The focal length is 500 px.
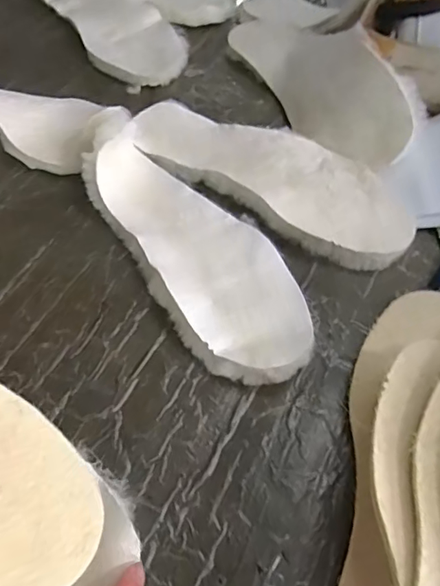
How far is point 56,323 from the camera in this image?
370 mm

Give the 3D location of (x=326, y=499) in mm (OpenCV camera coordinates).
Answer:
(62, 121, 297)

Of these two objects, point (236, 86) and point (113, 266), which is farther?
point (236, 86)

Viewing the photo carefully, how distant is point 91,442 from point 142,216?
181 mm

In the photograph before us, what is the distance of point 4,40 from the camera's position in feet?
1.971

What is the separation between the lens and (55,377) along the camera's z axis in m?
0.346

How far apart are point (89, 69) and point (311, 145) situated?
0.918ft

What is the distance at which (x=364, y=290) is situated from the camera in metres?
0.378

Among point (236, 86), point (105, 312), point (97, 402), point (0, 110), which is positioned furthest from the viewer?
point (236, 86)

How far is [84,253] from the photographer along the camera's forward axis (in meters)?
0.406

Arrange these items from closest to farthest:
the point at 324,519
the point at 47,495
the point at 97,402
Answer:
the point at 47,495
the point at 324,519
the point at 97,402

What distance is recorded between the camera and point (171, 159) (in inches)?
17.29

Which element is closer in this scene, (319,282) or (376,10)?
(319,282)

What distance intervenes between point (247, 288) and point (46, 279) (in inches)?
6.31

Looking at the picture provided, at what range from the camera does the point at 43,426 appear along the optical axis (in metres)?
0.258

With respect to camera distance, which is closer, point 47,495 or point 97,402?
point 47,495

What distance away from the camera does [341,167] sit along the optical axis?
421 millimetres

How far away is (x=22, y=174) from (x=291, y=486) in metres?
0.356

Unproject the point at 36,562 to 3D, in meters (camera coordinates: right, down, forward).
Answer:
(-0.079, 0.117, 0.220)

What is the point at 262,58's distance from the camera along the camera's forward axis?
539mm

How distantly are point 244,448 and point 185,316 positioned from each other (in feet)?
0.317

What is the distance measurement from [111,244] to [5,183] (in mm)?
131

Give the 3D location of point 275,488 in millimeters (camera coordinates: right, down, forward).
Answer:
(33, 116, 301)
